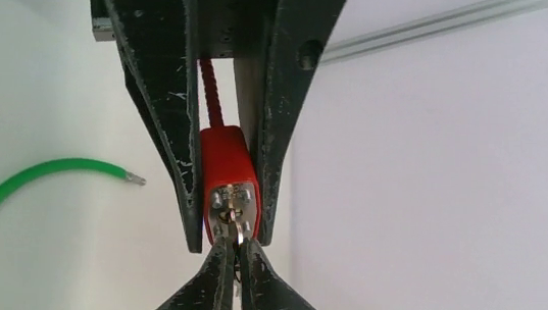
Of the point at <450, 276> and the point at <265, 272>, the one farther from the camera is the point at <450, 276>.
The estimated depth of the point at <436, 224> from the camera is 79.8 cm.
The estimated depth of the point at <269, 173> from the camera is 15.0 cm.
